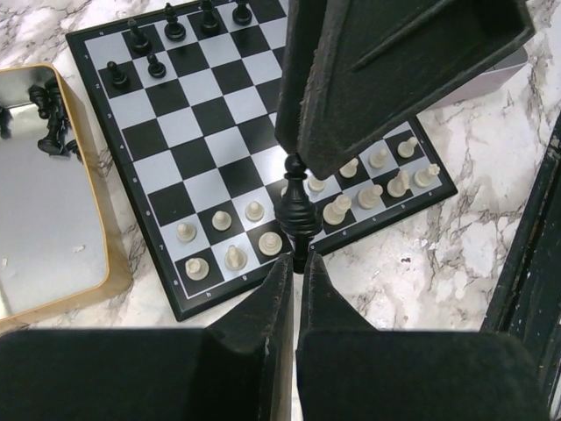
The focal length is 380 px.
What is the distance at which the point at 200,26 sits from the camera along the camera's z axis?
380mm

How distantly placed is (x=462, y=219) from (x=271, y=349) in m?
0.36

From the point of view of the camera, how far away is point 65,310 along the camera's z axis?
309mm

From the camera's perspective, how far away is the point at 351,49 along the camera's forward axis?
0.11m

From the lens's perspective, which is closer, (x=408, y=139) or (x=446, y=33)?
(x=446, y=33)

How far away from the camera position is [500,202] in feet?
1.23

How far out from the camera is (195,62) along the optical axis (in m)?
0.37

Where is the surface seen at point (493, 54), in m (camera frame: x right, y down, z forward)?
(0.065, -0.048, 0.111)

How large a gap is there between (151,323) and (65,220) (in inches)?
4.50

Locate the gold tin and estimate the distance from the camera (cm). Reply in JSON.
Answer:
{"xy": [33, 211], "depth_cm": 34.1}

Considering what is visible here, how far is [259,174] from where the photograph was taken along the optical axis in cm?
34.7

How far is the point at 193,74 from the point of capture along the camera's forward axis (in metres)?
0.37

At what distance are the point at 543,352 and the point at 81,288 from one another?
0.42 meters

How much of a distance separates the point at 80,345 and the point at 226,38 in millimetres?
391

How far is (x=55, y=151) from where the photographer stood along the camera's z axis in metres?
0.35

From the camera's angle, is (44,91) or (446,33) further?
(44,91)

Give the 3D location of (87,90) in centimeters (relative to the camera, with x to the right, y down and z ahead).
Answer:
(-17.2, -10.7, 35.8)
